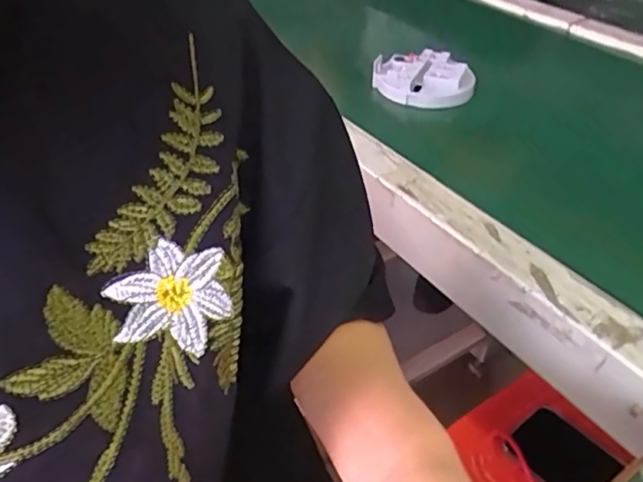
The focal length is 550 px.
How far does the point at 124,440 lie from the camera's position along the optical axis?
0.201 m

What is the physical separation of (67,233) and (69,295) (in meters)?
0.021

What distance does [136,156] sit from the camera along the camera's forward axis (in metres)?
0.196

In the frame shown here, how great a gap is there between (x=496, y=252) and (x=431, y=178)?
0.320ft

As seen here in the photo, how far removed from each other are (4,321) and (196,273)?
0.065 m

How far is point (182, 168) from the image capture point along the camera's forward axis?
202 mm

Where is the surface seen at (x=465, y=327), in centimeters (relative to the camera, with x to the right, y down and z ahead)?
(29.1, 17.5, 111.6)

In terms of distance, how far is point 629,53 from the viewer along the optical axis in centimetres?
72.0

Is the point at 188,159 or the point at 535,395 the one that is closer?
the point at 188,159

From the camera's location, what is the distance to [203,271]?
210 mm

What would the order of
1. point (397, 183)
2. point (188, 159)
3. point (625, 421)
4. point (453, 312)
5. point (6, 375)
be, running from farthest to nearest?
point (453, 312) > point (397, 183) > point (625, 421) > point (188, 159) > point (6, 375)

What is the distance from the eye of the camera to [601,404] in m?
0.339

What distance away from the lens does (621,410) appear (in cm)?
32.8

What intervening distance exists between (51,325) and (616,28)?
76.0cm

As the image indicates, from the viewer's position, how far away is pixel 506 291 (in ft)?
1.240

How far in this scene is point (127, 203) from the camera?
7.69 inches

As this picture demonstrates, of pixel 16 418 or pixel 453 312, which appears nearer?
pixel 16 418

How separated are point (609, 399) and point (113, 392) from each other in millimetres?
286

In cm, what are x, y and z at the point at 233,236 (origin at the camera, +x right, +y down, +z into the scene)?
(-3.4, -0.2, 21.4)

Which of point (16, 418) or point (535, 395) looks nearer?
point (16, 418)

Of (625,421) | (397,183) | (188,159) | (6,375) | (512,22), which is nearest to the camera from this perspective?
(6,375)

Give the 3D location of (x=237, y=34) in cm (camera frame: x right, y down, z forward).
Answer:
(-3.3, -8.1, 21.7)

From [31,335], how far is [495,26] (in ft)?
3.249
